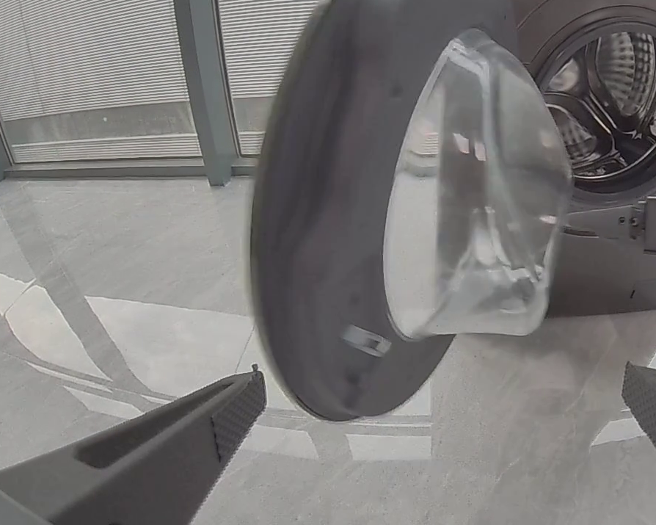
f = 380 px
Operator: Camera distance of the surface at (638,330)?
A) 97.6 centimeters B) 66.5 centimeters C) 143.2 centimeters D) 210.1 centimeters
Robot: B
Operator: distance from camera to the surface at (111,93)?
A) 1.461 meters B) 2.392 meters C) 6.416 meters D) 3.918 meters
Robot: A
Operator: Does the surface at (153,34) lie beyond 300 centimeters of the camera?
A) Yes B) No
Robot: B
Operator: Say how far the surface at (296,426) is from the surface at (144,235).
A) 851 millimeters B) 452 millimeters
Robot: A
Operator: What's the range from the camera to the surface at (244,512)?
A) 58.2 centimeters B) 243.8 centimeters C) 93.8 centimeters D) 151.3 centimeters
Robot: A
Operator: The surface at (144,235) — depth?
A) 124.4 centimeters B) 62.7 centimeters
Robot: A
